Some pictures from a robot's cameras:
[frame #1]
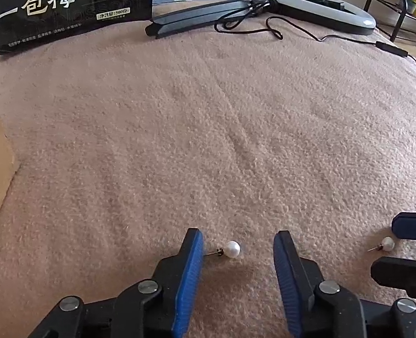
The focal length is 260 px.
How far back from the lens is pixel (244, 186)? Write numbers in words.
Sixteen centimetres
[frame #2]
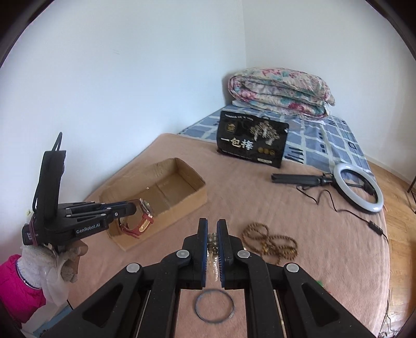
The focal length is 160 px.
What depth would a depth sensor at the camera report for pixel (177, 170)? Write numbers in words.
Fifty centimetres
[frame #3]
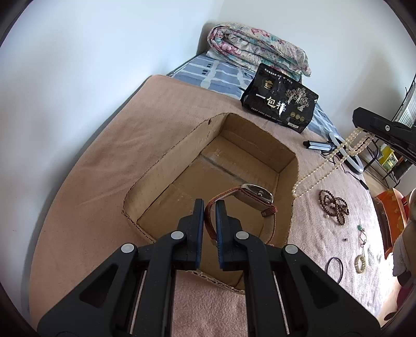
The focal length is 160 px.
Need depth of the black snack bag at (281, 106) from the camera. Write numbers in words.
Forty-three centimetres
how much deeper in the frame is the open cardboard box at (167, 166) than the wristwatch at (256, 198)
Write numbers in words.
Eight centimetres
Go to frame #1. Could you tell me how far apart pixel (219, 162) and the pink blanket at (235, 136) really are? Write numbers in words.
Three centimetres
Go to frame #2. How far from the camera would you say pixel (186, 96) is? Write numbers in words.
Seventy-six centimetres
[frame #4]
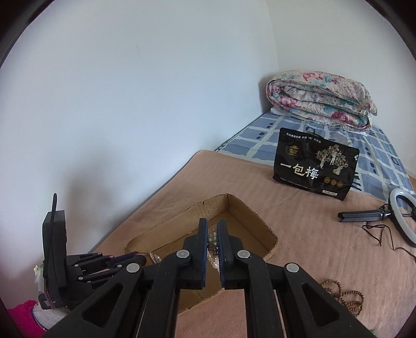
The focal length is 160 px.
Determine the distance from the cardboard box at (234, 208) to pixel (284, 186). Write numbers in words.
Seventeen centimetres
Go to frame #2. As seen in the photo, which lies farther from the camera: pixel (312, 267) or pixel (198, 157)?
Pixel (198, 157)
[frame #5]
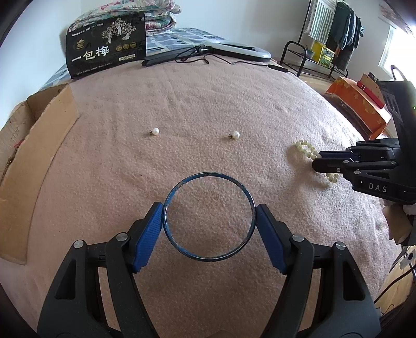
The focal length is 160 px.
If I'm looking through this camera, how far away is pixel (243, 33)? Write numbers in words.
One hundred thirty-two centimetres
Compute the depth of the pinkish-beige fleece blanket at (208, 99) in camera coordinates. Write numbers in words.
Twenty-four centimetres
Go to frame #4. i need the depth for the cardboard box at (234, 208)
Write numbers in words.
Thirty-six centimetres
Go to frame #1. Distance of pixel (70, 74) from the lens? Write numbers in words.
Twenty-three centimetres
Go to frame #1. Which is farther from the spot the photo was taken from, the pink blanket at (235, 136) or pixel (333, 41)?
Pixel (333, 41)
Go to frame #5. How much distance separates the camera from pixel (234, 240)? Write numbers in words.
Twelve centimetres
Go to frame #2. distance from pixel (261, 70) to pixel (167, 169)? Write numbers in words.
Ninety-two centimetres
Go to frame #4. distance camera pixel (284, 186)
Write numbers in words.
Forty-two centimetres
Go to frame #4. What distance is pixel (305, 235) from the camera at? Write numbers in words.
Thirty centimetres
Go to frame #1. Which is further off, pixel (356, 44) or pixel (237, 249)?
Pixel (356, 44)
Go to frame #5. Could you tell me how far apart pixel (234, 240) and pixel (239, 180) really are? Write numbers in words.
Six centimetres
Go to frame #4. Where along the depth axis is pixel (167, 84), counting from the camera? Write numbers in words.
Forty-one centimetres
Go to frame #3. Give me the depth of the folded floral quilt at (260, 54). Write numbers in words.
Eighty-three centimetres
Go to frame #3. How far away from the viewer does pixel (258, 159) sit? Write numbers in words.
Thirty-two centimetres
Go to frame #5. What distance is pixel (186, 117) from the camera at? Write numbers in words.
Twenty centimetres
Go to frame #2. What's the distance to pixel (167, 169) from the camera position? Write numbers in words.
Forty-eight centimetres
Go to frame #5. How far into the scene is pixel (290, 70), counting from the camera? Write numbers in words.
One hundred forty-six centimetres
